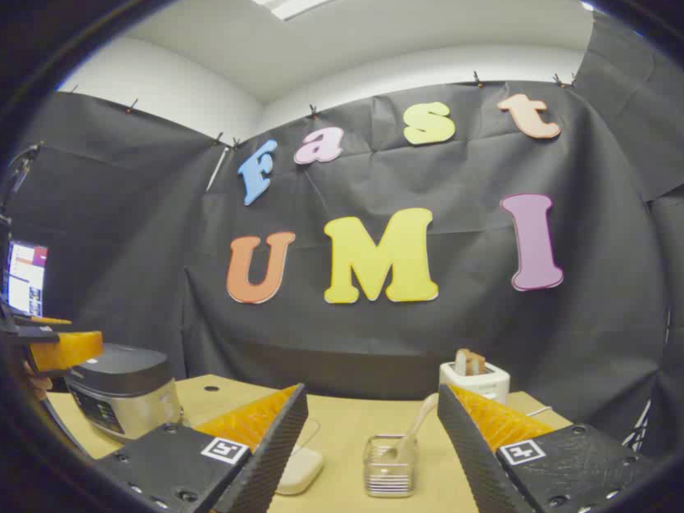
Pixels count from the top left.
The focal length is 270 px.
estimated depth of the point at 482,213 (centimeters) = 66.0
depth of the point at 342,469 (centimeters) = 30.1
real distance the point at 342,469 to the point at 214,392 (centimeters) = 56.2
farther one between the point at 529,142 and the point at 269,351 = point at 269,351
